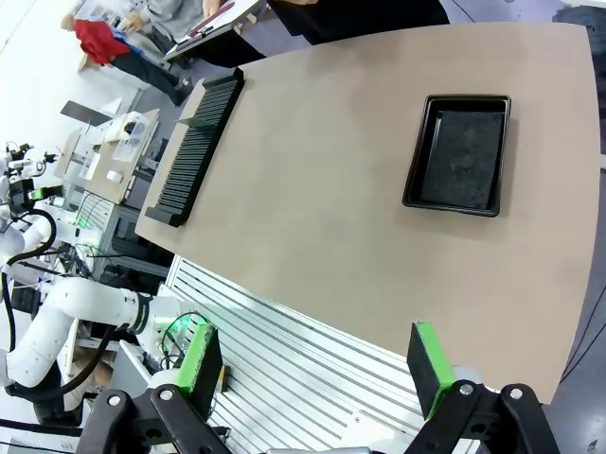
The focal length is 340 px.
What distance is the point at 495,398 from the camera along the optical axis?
90mm

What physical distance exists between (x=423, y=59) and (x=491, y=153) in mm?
250

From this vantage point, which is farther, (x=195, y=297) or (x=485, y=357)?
(x=195, y=297)

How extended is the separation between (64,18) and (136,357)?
307.4 centimetres

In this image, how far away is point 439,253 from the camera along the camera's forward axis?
1.449 feet

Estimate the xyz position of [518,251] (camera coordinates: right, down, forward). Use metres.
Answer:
(0.272, 0.022, 0.373)

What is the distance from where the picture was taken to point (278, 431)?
68.1 cm

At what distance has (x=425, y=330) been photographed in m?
0.123

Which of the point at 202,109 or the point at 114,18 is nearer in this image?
the point at 202,109

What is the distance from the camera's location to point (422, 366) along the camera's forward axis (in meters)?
0.115

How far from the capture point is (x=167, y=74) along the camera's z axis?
3057mm

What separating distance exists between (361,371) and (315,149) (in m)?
0.436

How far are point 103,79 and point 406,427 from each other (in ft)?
16.379

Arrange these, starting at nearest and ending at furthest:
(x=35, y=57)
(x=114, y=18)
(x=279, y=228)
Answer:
(x=279, y=228) → (x=35, y=57) → (x=114, y=18)

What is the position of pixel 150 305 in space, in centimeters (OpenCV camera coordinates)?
(-46.1, 21.3, 93.4)

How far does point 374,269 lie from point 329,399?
318mm

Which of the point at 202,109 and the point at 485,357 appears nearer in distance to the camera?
the point at 485,357

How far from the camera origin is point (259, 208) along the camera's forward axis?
0.696m

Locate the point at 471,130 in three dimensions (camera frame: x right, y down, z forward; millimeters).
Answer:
(245, -151, 444)

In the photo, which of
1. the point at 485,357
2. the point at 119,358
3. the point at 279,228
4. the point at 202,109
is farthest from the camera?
the point at 119,358

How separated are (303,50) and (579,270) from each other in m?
0.768

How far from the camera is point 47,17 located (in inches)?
113.03

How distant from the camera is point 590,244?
0.313 metres
